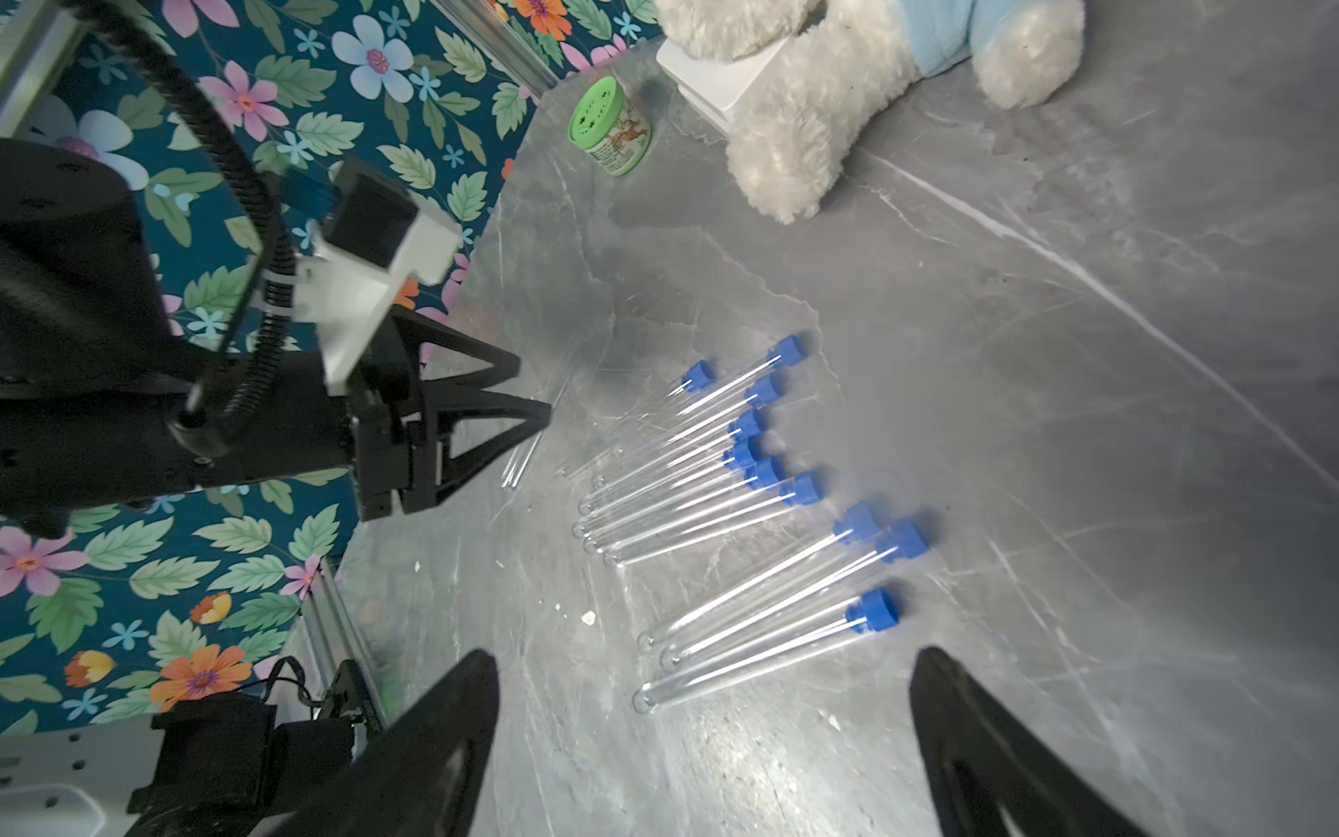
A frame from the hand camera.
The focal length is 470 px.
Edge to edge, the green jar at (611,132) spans 7.4 cm.
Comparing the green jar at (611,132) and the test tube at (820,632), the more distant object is the green jar.
